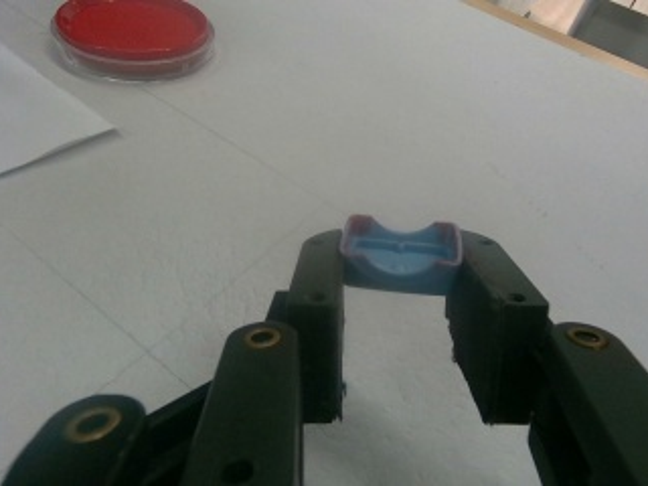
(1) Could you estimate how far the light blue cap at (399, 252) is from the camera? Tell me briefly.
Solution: Maybe 8.1 centimetres.
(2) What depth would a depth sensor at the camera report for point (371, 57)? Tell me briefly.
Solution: Somewhere near 28.7 centimetres.
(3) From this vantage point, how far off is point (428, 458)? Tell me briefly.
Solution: Roughly 12.6 centimetres from the viewpoint.
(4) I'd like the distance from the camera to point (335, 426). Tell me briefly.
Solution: Point (335, 426) sits about 13.0 centimetres away.
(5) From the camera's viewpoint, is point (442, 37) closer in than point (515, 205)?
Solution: nope
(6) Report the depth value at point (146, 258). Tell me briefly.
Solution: Approximately 16.1 centimetres.
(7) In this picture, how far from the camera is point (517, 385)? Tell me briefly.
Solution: It's roughly 7.0 centimetres from the lens.
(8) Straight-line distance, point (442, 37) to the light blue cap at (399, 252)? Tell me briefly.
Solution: My estimate is 30.0 centimetres.
